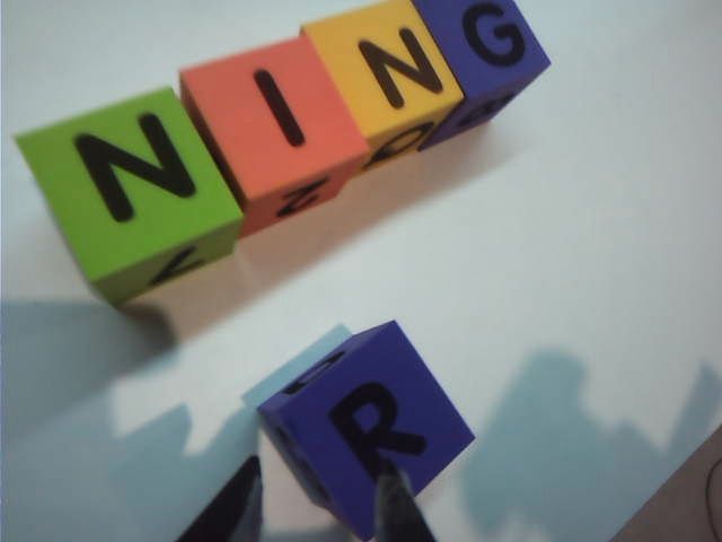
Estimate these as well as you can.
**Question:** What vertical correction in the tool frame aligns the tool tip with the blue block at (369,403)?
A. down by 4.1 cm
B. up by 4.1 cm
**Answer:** A

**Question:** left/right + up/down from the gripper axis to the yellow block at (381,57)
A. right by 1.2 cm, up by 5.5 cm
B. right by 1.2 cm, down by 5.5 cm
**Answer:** A

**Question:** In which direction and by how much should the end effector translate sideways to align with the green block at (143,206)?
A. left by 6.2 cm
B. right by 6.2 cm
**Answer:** A

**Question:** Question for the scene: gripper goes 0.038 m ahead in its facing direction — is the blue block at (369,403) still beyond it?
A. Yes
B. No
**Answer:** A

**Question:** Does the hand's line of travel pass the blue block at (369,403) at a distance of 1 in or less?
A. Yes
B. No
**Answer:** B

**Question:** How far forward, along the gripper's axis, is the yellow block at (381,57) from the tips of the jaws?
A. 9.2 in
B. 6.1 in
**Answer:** B

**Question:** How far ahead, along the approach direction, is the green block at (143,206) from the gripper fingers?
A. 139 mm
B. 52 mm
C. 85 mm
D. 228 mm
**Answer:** C

